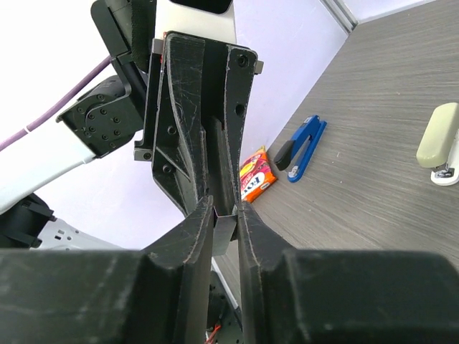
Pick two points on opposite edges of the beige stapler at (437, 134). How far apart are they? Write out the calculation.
Actual span ≈ 9.9 cm
Edge pixels: (437, 107), (437, 184)
Span in the image = 184 − 107 = 77 px
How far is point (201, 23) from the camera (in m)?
0.181
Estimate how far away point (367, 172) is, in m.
0.446
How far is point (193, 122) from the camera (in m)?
0.168
